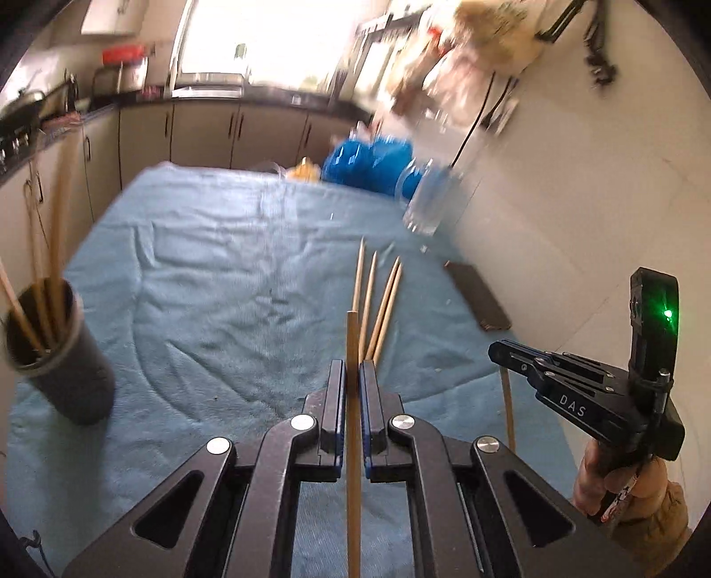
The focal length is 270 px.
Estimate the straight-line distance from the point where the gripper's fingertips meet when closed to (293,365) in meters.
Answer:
0.141

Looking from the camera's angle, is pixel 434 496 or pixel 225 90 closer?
pixel 434 496

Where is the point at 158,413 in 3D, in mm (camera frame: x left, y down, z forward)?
(163, 98, 171)

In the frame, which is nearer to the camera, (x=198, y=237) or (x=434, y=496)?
(x=434, y=496)

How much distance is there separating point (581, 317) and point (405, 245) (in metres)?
0.380

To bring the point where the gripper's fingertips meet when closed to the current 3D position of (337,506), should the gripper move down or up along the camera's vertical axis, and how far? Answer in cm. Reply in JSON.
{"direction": "down", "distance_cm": 13.2}

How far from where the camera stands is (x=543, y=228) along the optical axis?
46.6 centimetres

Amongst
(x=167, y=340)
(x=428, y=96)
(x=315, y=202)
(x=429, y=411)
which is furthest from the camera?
(x=428, y=96)

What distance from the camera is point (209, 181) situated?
0.451m

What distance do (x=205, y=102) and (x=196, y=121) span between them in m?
0.113

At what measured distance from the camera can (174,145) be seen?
1.063 metres

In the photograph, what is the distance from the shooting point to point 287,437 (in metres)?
0.070

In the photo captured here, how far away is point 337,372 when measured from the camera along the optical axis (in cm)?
11.1

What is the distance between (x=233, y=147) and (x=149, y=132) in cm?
52.4

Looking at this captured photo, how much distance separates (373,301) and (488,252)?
420mm

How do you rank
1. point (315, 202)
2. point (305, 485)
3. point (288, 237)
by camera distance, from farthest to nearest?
point (315, 202)
point (288, 237)
point (305, 485)

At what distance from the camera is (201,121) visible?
102.5cm

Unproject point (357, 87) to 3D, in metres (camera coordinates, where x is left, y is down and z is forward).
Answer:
(-0.030, -1.341, 1.372)

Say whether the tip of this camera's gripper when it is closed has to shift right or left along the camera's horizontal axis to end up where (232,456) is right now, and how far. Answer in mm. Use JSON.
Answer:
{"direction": "left", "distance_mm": 34}

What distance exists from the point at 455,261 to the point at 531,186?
264mm

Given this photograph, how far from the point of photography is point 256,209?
42.6 centimetres

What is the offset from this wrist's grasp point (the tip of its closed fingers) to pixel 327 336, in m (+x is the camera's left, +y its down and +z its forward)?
(0.028, 0.008, 0.166)

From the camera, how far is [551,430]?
289mm

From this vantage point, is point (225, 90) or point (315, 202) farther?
point (225, 90)

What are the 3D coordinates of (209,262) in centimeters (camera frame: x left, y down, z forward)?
(18.2, -4.5, 31.1)

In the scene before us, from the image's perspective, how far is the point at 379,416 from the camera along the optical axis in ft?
0.272

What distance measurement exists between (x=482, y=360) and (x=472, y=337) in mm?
41
